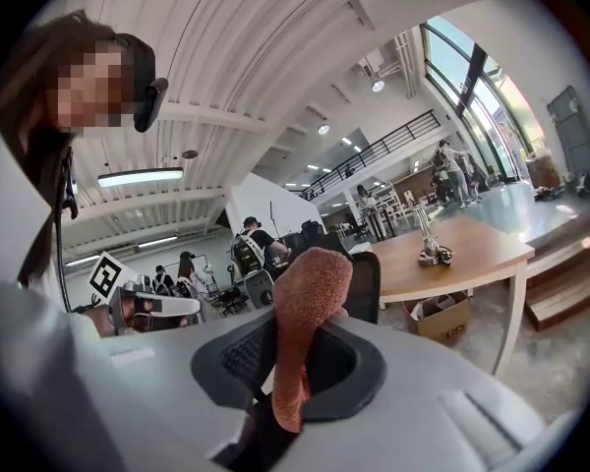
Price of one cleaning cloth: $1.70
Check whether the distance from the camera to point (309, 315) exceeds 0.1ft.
yes
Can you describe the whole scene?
A fisheye view shows a large white room with a beamed ceiling, an upper level with a dark railing, and tall windows on the right. A reddish-brown cloth is in the foreground, with a wooden table and a cardboard box beyond it. A person with long hair and a pixelated face is close by at the upper left, and other people are standing farther back.
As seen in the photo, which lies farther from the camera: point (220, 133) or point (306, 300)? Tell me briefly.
Ranking point (220, 133) and point (306, 300) by depth, the farther comes out as point (220, 133).
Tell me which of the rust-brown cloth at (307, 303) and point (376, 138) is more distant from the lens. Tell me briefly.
Depth comparison of the rust-brown cloth at (307, 303) and point (376, 138): the farther is point (376, 138).
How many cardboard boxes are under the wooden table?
One cardboard box.
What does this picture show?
It shows a wide-angle view of a bright, high-ceilinged workspace, with a reddish-brown cloth held up in the foreground and several people in the background.
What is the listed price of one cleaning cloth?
One cleaning cloth is listed at $1.70.
